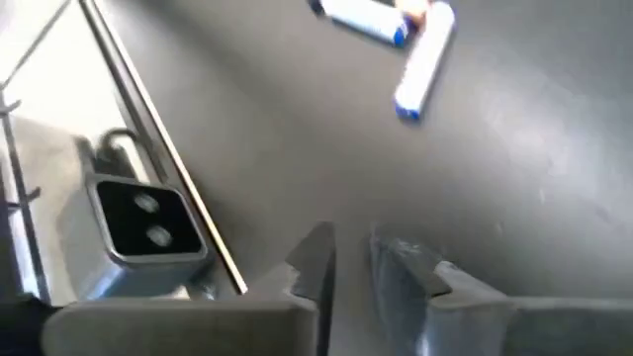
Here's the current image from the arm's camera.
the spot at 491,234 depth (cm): 10
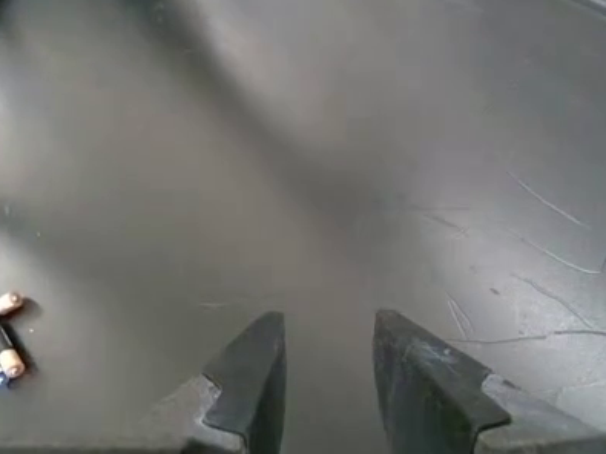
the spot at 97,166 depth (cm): 33
